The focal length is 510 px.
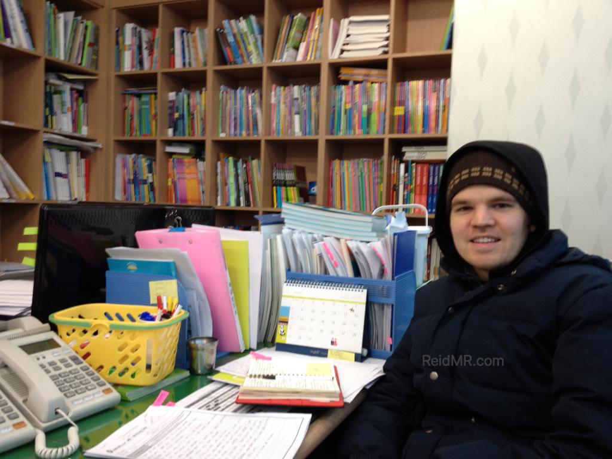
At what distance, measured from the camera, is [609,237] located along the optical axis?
7.81 ft

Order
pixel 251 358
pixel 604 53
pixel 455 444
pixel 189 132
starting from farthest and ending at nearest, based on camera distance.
pixel 189 132 > pixel 604 53 > pixel 251 358 > pixel 455 444

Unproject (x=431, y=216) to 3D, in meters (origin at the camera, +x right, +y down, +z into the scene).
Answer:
(0.74, -0.08, 3.01)

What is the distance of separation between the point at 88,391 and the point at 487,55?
241cm

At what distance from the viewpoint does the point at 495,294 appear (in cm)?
111

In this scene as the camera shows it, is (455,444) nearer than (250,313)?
Yes

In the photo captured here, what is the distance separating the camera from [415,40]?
3.21 meters

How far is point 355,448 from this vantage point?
3.54 ft

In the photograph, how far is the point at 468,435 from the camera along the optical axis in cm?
104

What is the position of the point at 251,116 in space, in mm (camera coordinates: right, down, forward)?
(-363, -753, 3381)

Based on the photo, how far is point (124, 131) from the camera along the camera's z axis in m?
3.78

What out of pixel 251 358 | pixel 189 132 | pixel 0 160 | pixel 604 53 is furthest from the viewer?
pixel 189 132

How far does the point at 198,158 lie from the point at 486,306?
2.80m

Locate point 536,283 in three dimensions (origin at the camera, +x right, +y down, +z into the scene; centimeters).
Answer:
(48, 11, 106)

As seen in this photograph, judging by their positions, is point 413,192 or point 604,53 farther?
point 413,192

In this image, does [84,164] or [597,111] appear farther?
[84,164]

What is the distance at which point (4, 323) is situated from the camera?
1.10 meters

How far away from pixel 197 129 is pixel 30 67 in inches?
42.3

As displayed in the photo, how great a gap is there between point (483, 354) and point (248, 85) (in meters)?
3.06

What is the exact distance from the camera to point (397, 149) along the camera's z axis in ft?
10.4

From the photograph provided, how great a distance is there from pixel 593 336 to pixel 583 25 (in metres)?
2.03

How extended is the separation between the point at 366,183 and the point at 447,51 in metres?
0.87

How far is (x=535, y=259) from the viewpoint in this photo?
3.47ft
